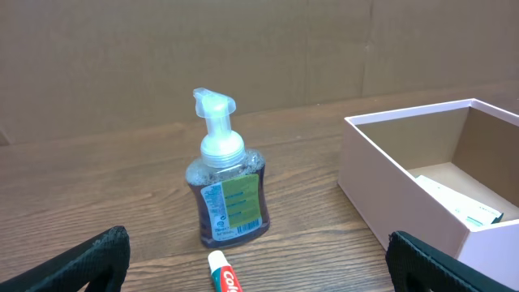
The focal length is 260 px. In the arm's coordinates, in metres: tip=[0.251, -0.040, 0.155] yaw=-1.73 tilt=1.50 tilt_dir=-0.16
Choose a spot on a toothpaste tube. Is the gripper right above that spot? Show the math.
Toothpaste tube: pixel (222, 272)
Where the gripper would land: below the image
Gap right in the image ≈ -0.044 m
Gap up in the image ≈ 0.089 m
Image right, in the arm's axes = (cos(yaw), sin(yaw)) = (cos(-1.73), sin(-1.73)) = (-0.159, -0.987)
Image up, in the arm's axes = (-sin(yaw), cos(yaw)) = (0.987, -0.159)
Move = gap right × image right + gap up × image up = -0.044 × (-0.159, -0.987) + 0.089 × (0.987, -0.159) = (0.095, 0.029) m
New position = tip + move = (0.251, -0.040) + (0.095, 0.029) = (0.346, -0.011) m
Distance to move = √(0.095² + 0.029²) = 0.099 m
Lined up (within 0.02 m)? 0.099 ≥ 0.02, so no
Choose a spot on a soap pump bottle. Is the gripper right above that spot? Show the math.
Soap pump bottle: pixel (224, 173)
Where the gripper would land: below the image
Gap right in the image ≈ -0.038 m
Gap up in the image ≈ 0.139 m
Image right, in the arm's axes = (cos(yaw), sin(yaw)) = (cos(-1.73), sin(-1.73)) = (-0.159, -0.987)
Image up, in the arm's axes = (-sin(yaw), cos(yaw)) = (0.987, -0.159)
Move = gap right × image right + gap up × image up = -0.038 × (-0.159, -0.987) + 0.139 × (0.987, -0.159) = (0.143, 0.015) m
New position = tip + move = (0.251, -0.040) + (0.143, 0.015) = (0.394, -0.025) m
Distance to move = √(0.143² + 0.015²) = 0.144 m
Lined up (within 0.02 m)? 0.144 ≥ 0.02, so no
